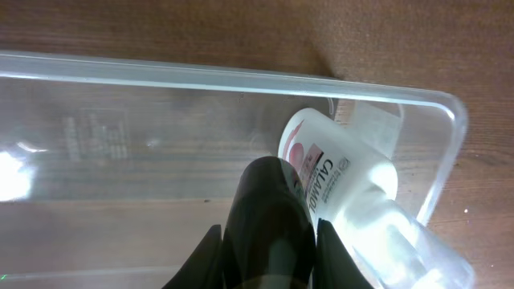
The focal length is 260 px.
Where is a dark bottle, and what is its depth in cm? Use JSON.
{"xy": [268, 248], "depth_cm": 7.5}
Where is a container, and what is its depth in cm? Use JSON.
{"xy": [134, 136], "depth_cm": 19.7}
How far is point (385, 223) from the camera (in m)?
0.117
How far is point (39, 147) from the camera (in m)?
0.189
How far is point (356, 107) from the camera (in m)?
0.221
